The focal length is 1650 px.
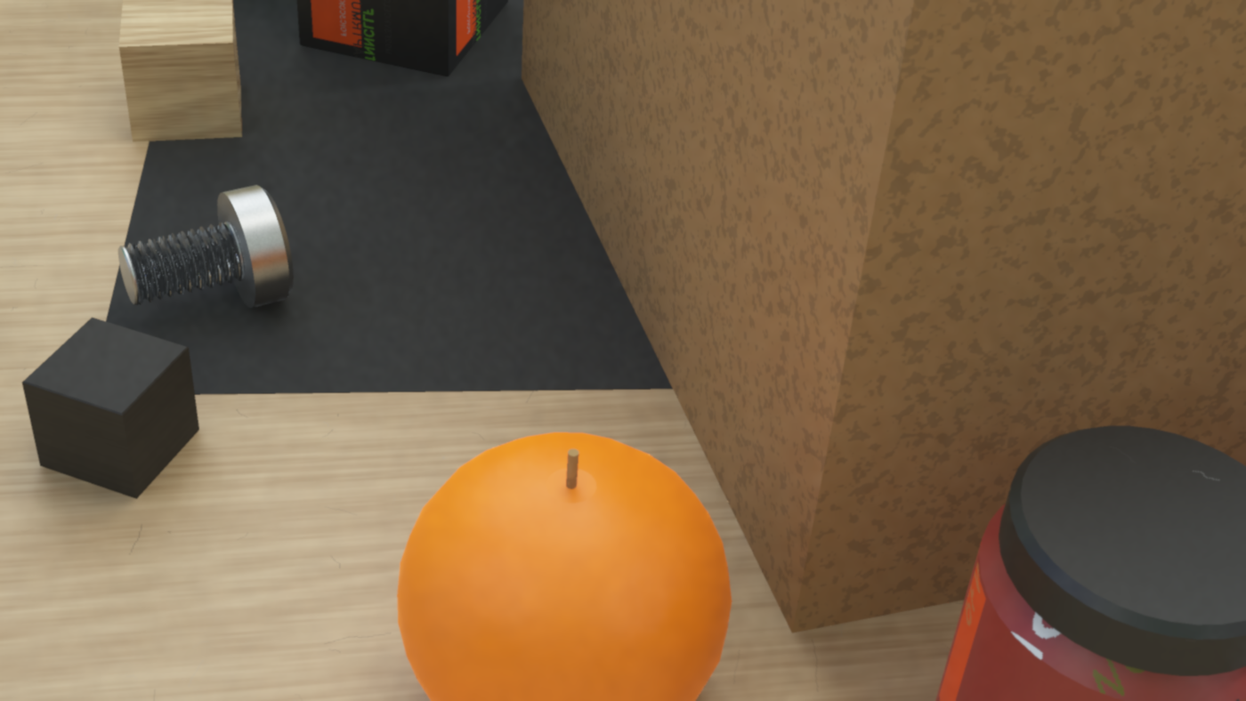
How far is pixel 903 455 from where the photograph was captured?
1.344 ft

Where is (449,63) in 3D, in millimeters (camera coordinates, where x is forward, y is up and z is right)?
(654, 114, -69)

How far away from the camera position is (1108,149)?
365 millimetres

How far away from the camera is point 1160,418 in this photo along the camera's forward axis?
0.43m

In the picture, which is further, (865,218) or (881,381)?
(881,381)

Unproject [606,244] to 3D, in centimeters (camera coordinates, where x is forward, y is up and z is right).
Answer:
(57.1, 3.7, -0.6)

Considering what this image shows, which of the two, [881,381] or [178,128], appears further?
[178,128]

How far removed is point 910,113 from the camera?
342 millimetres

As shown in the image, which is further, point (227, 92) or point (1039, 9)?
point (227, 92)

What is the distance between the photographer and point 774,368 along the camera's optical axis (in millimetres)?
428

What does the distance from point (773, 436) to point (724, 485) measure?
4.9 centimetres

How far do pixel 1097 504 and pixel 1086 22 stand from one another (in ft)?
0.33

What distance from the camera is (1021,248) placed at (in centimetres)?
37.6

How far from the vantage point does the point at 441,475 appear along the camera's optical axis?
0.48 metres

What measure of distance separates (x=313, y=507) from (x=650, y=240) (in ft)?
0.44

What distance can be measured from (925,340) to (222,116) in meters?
0.32

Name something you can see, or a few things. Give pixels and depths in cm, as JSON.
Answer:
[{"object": "block", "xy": [112, 406], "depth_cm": 44.7}]

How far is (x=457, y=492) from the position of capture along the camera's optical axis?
38.2cm
